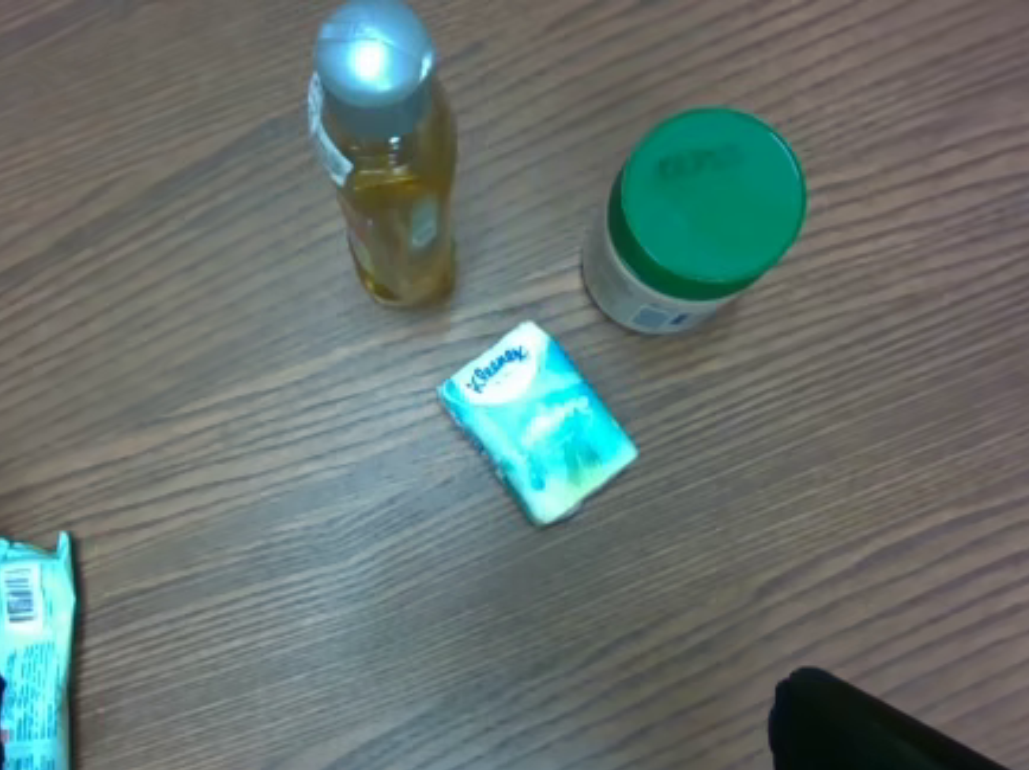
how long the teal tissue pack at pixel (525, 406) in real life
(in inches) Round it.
roughly 3 in
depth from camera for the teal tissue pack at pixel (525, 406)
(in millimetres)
roughly 321 mm
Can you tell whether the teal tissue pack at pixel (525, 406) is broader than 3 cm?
yes
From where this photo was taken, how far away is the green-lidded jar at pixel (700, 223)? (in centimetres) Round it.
roughly 27 cm
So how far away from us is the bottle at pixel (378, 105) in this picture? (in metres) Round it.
roughly 0.20 m
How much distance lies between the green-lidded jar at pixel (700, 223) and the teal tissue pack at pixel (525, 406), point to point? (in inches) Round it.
roughly 4 in
